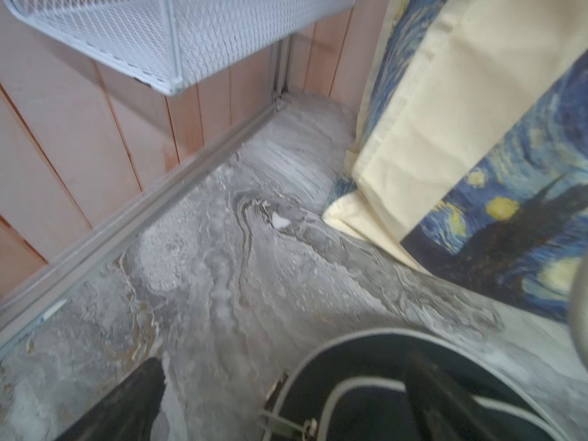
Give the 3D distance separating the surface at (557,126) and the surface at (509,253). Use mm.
71 millimeters.
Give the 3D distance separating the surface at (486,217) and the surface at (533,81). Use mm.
69 millimeters.
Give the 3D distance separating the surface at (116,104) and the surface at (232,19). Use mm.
165 millimeters.
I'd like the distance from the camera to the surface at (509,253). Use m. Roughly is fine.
0.16 meters.
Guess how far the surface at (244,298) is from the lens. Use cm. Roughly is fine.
20 centimeters.
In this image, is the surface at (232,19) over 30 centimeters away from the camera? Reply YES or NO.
NO.
